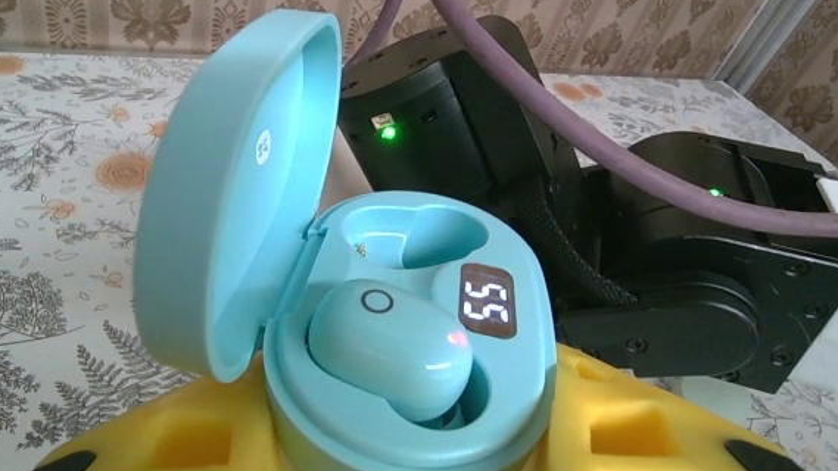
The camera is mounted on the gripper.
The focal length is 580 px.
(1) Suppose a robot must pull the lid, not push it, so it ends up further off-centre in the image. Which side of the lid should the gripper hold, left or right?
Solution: left
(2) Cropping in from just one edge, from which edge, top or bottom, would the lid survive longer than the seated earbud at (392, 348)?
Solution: bottom
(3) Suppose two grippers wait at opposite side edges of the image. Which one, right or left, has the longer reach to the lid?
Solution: right
